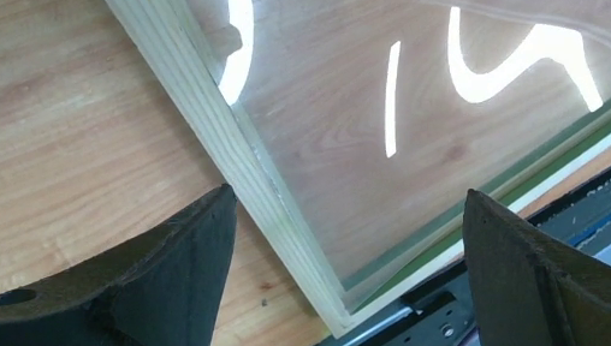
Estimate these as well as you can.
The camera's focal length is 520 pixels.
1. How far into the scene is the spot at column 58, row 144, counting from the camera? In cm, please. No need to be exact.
19 centimeters or so.
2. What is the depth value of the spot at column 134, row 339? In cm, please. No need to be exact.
I'd say 8 centimeters.
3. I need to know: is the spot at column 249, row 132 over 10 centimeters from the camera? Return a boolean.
true
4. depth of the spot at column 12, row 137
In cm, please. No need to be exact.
18 centimeters or so.
